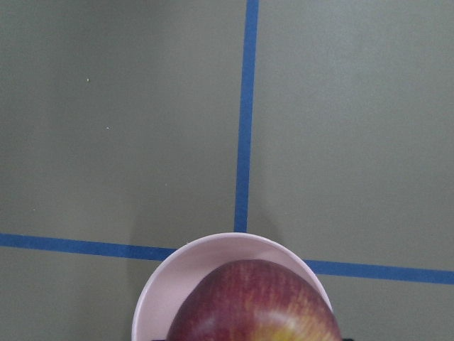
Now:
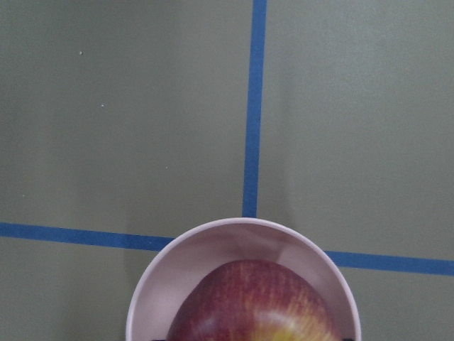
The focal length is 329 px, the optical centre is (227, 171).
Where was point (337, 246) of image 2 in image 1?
[318, 255]
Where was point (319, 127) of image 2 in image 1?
[303, 149]
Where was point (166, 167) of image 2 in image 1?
[165, 184]
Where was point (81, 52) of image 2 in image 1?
[87, 79]
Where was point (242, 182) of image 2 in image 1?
[234, 198]
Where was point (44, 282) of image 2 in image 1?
[53, 289]
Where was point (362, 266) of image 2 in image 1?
[340, 274]
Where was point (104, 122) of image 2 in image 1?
[109, 143]
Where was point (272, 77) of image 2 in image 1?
[261, 104]
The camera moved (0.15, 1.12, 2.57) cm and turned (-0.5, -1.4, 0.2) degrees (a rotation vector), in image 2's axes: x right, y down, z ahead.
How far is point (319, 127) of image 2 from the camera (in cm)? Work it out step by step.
Match in image 1: (303, 149)
Lens distortion: small
Without the rotation = (303, 149) rotated by (0.5, 1.4, -0.2) degrees = (311, 146)
Shift in y = 146 - 127 = 19 px
Pixels from centre = 146 - 171 = -25 px
Depth = (focal length * move down - pixels from centre * move ahead) / shift = (329 * 1.12 - (-25) * 2.57) / 19 = (368.48 - (-64.25)) / 19 = 432.73 / 19 = 22.8 cm
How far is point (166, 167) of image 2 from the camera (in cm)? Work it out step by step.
Match in image 1: (165, 184)
Lens distortion: small
Without the rotation = (165, 184) rotated by (0.5, 1.4, -0.2) degrees = (173, 181)
Shift in y = 181 - 167 = 14 px
Pixels from centre = 181 - 171 = 10 px
Depth = (focal length * move down - pixels from centre * move ahead) / shift = (329 * 1.12 - 10 * 2.57) / 14 = (368.48 - 25.7) / 14 = 342.78 / 14 = 24.5 cm
